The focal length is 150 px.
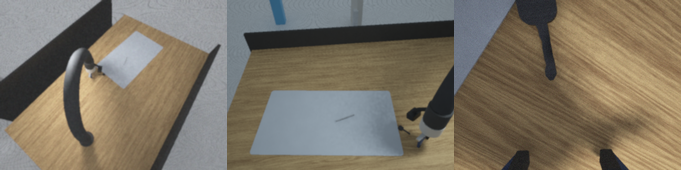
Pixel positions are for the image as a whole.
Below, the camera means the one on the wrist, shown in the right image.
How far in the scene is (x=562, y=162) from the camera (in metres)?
0.10

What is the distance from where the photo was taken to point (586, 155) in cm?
10.1

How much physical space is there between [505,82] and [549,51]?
3.3 cm

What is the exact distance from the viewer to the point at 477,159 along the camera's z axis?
3.97 inches

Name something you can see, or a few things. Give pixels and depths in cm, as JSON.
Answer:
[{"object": "key", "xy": [540, 19], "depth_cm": 7.5}]

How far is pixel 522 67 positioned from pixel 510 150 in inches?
2.24

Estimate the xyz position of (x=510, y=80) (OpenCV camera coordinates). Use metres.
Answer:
(-0.034, -0.003, 0.088)

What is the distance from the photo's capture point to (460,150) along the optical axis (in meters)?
0.10

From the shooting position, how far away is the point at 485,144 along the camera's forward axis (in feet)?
0.32

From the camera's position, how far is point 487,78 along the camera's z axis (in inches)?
3.45

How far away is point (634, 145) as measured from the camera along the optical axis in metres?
0.10

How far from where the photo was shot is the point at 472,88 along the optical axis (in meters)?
0.09

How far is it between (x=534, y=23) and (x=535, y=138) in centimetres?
7.0

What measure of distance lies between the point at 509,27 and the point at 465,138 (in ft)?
0.25

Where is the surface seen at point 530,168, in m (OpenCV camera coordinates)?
(-0.026, 0.058, 0.103)
